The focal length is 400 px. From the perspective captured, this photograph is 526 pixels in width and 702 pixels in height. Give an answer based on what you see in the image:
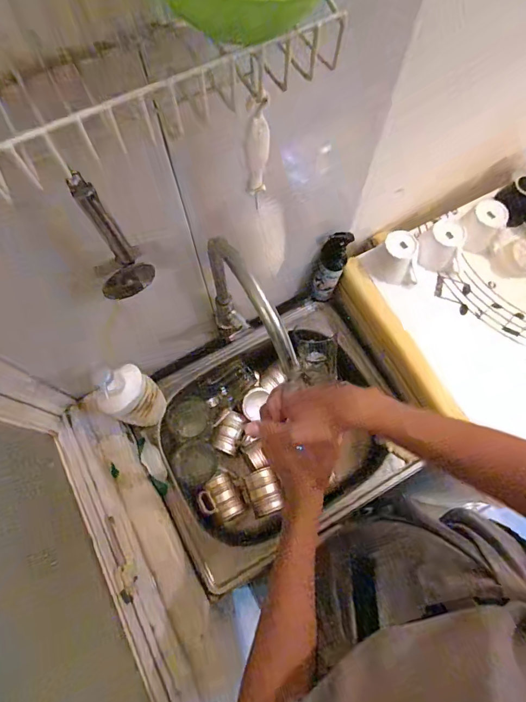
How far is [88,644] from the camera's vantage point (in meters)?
0.515

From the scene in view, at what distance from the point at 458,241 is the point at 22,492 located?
80.3cm

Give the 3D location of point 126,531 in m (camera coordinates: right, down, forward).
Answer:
(-0.221, 0.291, 0.653)

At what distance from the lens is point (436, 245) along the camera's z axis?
2.479 feet

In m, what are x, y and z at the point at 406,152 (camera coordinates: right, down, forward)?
(0.347, -0.478, 0.975)

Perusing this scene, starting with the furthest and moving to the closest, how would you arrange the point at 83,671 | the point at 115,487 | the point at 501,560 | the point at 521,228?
the point at 521,228, the point at 115,487, the point at 83,671, the point at 501,560

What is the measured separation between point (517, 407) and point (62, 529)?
75.9 cm

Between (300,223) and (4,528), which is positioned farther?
(300,223)

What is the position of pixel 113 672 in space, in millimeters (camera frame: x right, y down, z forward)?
(-194, 416, 525)

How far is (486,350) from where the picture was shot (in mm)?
744

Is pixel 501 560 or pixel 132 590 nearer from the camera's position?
pixel 501 560

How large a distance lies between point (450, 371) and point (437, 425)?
34.1 centimetres

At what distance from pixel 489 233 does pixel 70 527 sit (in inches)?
33.96

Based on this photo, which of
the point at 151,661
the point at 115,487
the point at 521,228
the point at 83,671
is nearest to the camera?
the point at 83,671

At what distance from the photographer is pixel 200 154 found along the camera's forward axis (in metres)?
0.445

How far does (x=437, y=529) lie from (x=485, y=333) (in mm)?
410

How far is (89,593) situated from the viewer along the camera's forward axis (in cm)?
55.3

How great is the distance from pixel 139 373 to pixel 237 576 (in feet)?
1.319

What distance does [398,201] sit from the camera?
1.031 metres

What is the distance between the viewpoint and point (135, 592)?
608 mm

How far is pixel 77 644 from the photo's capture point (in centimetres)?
50.5

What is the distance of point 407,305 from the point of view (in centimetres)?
74.4

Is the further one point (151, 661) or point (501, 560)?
point (151, 661)
